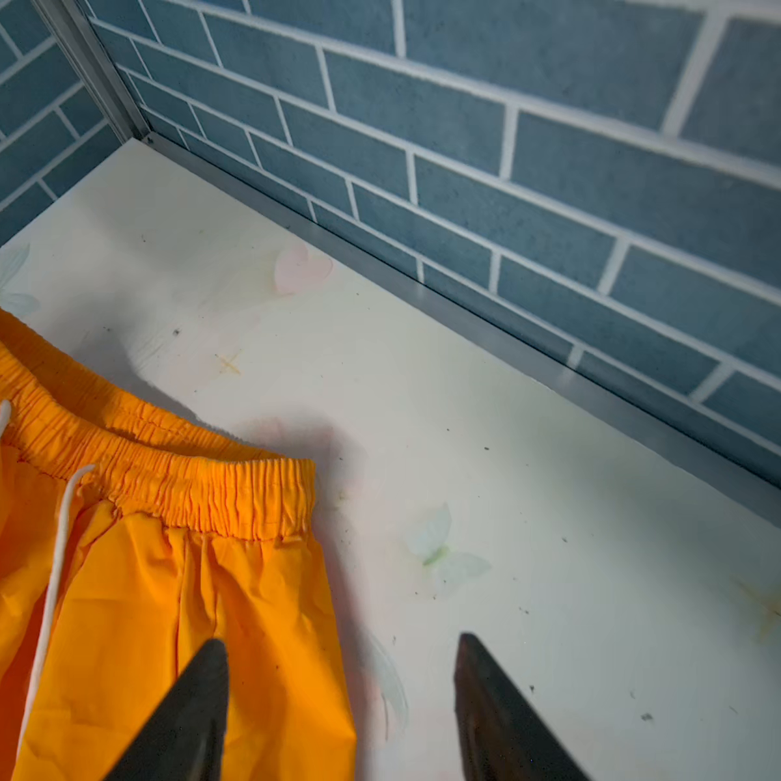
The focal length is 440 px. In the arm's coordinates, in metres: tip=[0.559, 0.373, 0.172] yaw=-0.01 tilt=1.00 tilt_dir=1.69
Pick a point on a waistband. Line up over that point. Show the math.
Waistband: at (173, 470)
Going straight down, the gripper lands at: (390, 667)
Error right in the image: about -0.113 m
Error up in the image: about 0.092 m
Image right, in the arm's axes = (cos(yaw), sin(yaw)) = (cos(-0.01), sin(-0.01)) = (1.000, -0.010)
Image up, in the arm's axes = (-sin(yaw), cos(yaw)) = (0.010, 1.000)
Move = error right * image right + error up * image up = -0.113 * (1.000, -0.010) + 0.092 * (0.010, 1.000) = (-0.112, 0.093) m
New position = tip + move = (0.559, 0.373) + (-0.112, 0.093) = (0.447, 0.466) m
Distance to move = sqrt((-0.112)^2 + 0.093^2) = 0.146 m
Lined up already (within 0.02 m)? 0.146 >= 0.02, so no
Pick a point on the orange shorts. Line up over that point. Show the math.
Orange shorts: at (190, 557)
Going straight down, the gripper lands at: (390, 667)
Error right in the image: about -0.099 m
Error up in the image: about 0.048 m
Image right, in the arm's axes = (cos(yaw), sin(yaw)) = (cos(-0.01), sin(-0.01)) = (1.000, -0.010)
Image up, in the arm's axes = (-sin(yaw), cos(yaw)) = (0.010, 1.000)
Move = error right * image right + error up * image up = -0.099 * (1.000, -0.010) + 0.048 * (0.010, 1.000) = (-0.099, 0.049) m
New position = tip + move = (0.559, 0.373) + (-0.099, 0.049) = (0.460, 0.422) m
Distance to move = sqrt((-0.099)^2 + 0.049^2) = 0.110 m
Lined up already (within 0.02 m)? 0.110 >= 0.02, so no
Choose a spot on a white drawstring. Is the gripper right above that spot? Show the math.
White drawstring: at (69, 492)
Going straight down, the gripper lands at: (390, 667)
Error right in the image: about -0.171 m
Error up in the image: about 0.081 m
Image right, in the arm's axes = (cos(yaw), sin(yaw)) = (cos(-0.01), sin(-0.01)) = (1.000, -0.010)
Image up, in the arm's axes = (-sin(yaw), cos(yaw)) = (0.010, 1.000)
Move = error right * image right + error up * image up = -0.171 * (1.000, -0.010) + 0.081 * (0.010, 1.000) = (-0.170, 0.083) m
New position = tip + move = (0.559, 0.373) + (-0.170, 0.083) = (0.389, 0.456) m
Distance to move = sqrt((-0.170)^2 + 0.083^2) = 0.189 m
Lined up (within 0.02 m)? 0.189 >= 0.02, so no
